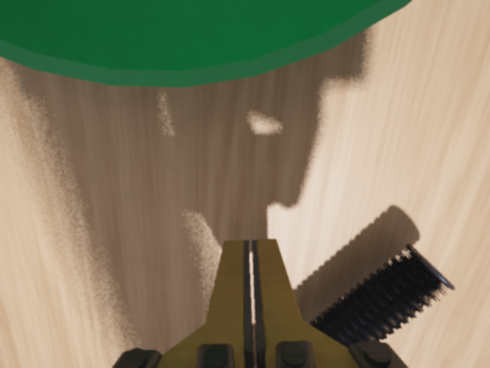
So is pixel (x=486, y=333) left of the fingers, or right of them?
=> right
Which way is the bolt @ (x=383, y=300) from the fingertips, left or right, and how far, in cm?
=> 4.5 cm to the right
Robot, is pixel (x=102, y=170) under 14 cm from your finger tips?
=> yes
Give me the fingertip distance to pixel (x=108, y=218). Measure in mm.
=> about 58 mm
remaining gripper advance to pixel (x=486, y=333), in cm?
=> about 1.5 cm
